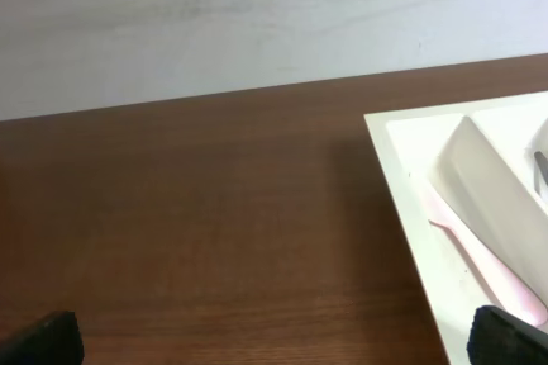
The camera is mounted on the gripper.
I need to know whether the pink utensil at [518, 298] is less than 0.45 meters from the hand's fingertips. Write 1 for yes and 0 for no. 1
